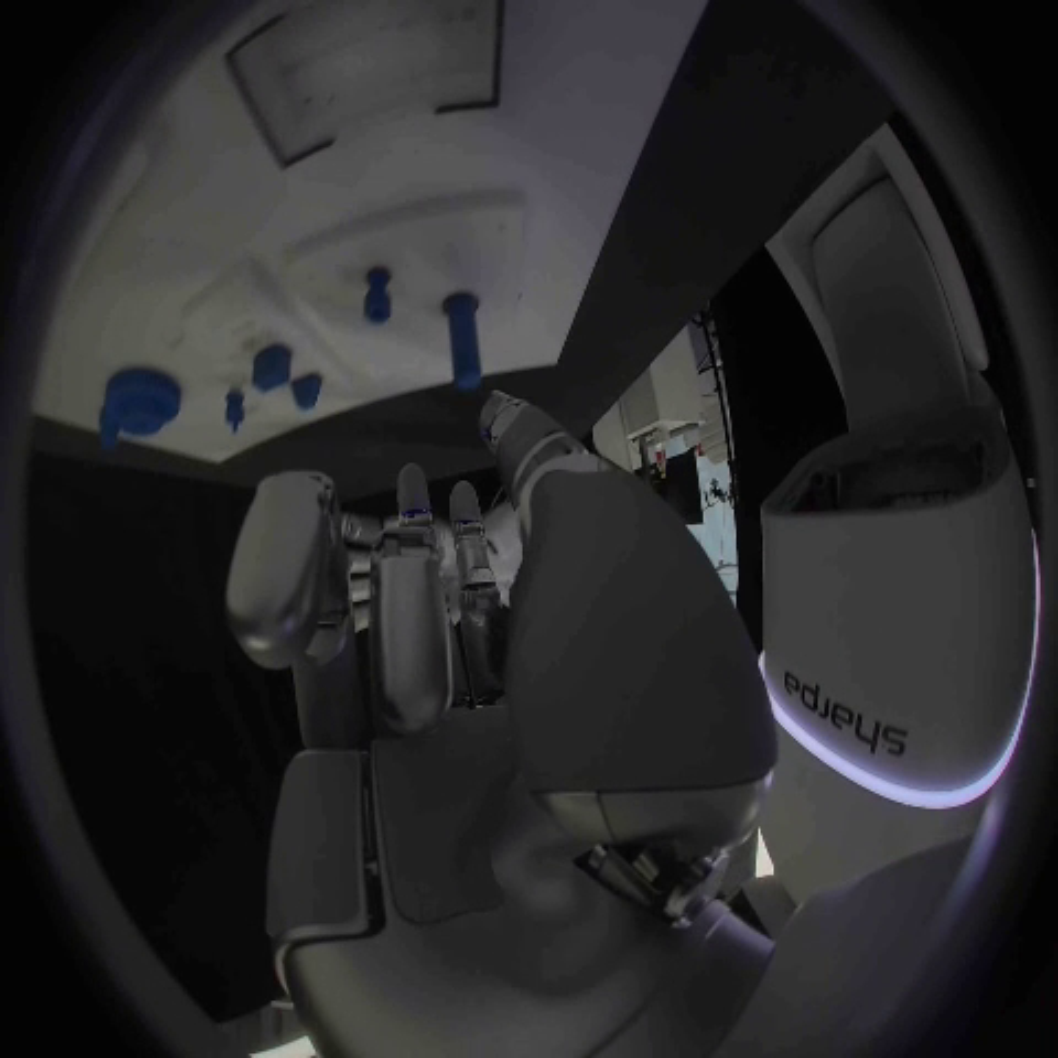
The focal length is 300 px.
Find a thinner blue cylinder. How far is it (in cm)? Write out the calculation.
Location: (461, 309)
Opposite edges: (460, 294), (464, 388)
Size in the image = sqrt((464 - 460)^2 + (388 - 294)^2) = 94 px
Physical size: about 4.7 cm
Distance = focal length * physical size / size in the image = 300 * 4.7 / 94 = 15.0 cm
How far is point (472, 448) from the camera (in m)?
0.503
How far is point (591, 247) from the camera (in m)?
0.136
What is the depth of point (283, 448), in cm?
26.8
